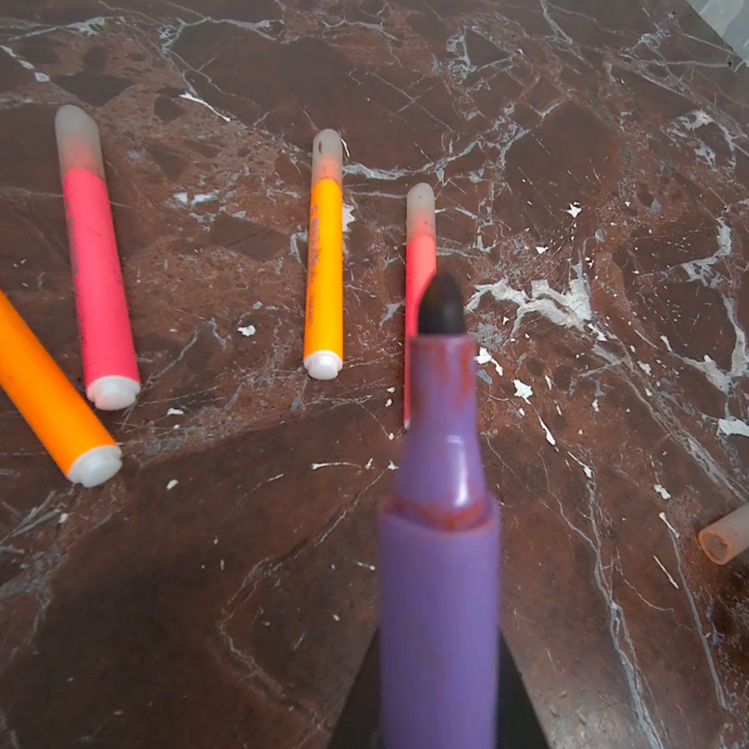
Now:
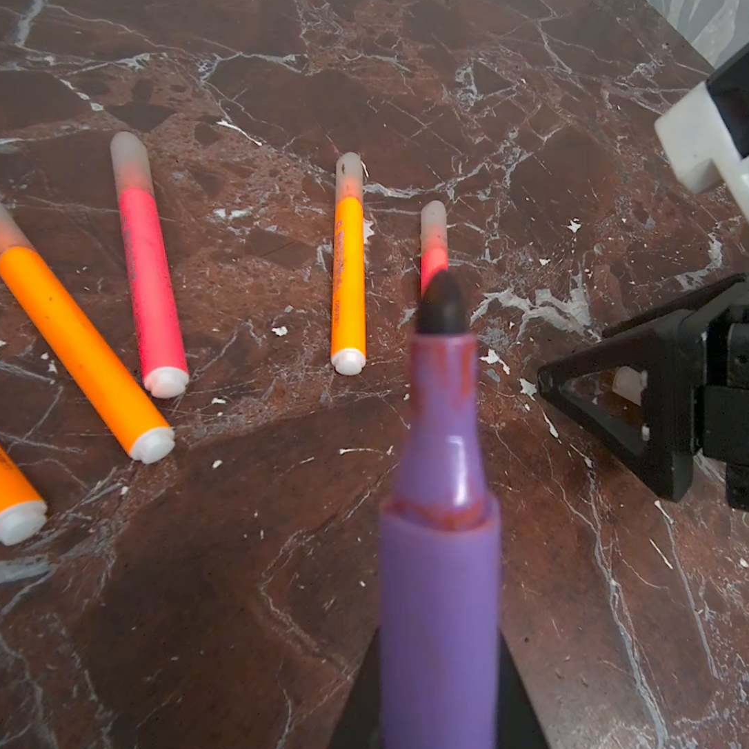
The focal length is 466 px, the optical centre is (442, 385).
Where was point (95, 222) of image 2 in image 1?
[37, 208]
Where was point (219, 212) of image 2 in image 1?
[180, 197]
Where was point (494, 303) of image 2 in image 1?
[487, 296]
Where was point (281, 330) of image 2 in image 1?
[249, 330]
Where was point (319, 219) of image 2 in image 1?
[293, 204]
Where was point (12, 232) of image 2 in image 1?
out of view
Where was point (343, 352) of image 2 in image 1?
[317, 354]
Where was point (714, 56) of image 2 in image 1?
[723, 27]
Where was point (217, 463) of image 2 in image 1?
[172, 483]
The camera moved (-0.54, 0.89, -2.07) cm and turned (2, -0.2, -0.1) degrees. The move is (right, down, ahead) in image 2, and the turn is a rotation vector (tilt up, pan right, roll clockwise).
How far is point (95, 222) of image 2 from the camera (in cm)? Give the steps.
Same point in image 1: (37, 208)
Lens distortion: small, but non-square pixels can throw off triangulation
Depth ≈ 21.3 cm
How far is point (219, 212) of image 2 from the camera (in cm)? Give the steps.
Same point in image 1: (180, 197)
Lens distortion: small, but non-square pixels can throw off triangulation
Depth ≈ 23.9 cm
